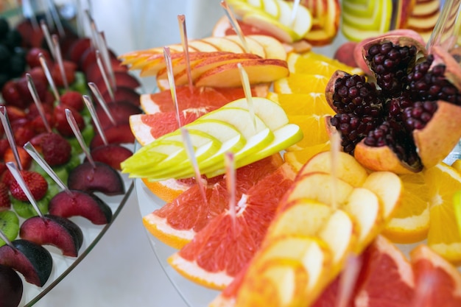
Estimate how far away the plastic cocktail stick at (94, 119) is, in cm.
54.2
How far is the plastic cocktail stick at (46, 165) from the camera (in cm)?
49.3
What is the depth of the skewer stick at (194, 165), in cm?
44.6
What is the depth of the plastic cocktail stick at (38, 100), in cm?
56.7
